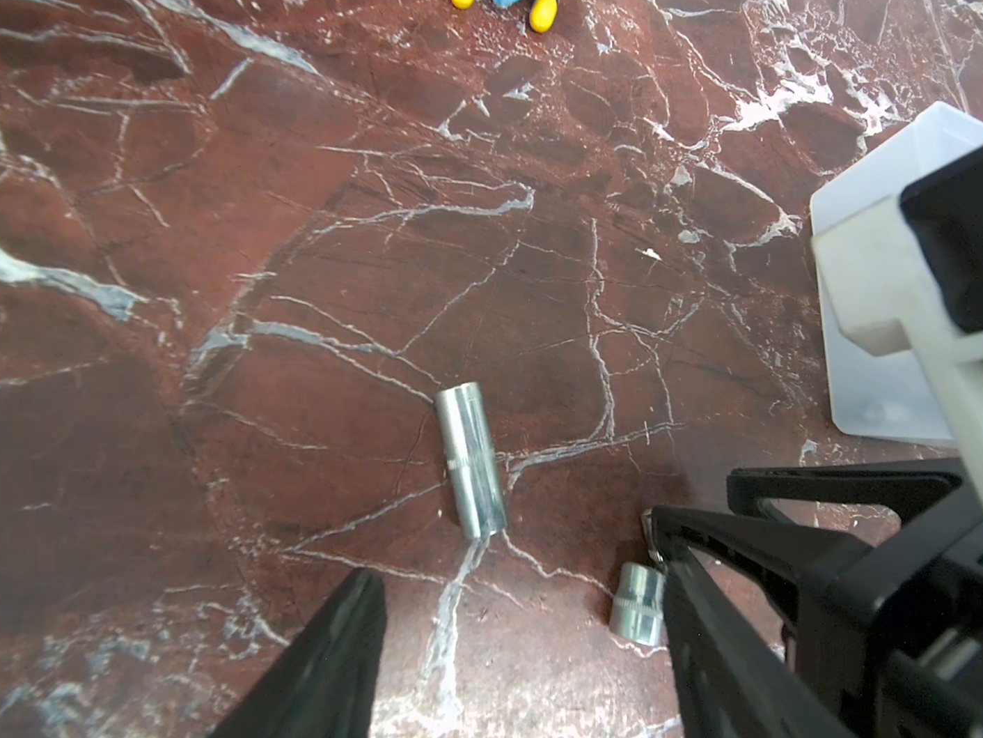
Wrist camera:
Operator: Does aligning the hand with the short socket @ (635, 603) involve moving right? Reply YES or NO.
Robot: YES
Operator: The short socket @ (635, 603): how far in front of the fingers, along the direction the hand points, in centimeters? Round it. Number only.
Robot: 5
